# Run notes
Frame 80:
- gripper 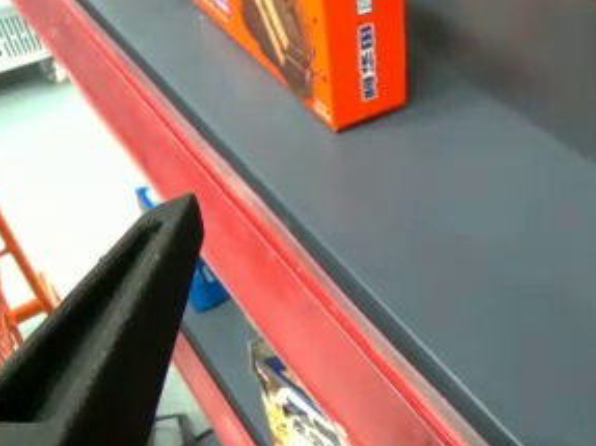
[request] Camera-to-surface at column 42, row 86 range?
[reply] 195.6 centimeters
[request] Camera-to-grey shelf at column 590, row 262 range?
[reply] 25.7 centimeters
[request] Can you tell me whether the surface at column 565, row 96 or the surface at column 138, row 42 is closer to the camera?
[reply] the surface at column 565, row 96
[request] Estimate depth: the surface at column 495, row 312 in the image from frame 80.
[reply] 24.7 centimeters
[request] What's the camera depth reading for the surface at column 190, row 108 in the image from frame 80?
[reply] 37.2 centimeters
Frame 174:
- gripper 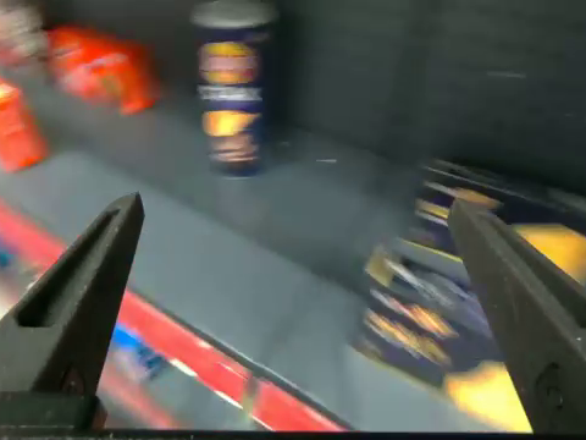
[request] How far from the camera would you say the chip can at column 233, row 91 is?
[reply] 45.2 centimeters
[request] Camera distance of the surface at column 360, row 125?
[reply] 50.3 centimeters
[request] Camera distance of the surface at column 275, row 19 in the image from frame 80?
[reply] 35.2 centimeters
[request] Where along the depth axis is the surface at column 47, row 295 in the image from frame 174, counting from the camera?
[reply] 8.2 centimeters
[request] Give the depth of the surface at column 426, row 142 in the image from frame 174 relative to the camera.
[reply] 47.9 centimeters
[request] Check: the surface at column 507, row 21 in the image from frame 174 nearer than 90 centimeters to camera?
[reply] yes
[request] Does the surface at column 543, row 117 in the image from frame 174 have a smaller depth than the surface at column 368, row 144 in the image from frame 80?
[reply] no
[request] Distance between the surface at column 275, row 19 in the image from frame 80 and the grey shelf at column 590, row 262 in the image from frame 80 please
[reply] 19.8 centimeters
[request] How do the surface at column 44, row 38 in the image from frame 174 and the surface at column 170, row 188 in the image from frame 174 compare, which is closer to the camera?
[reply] the surface at column 170, row 188 in the image from frame 174
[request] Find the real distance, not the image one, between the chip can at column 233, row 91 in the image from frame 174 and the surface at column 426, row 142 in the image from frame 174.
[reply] 23.3 centimeters
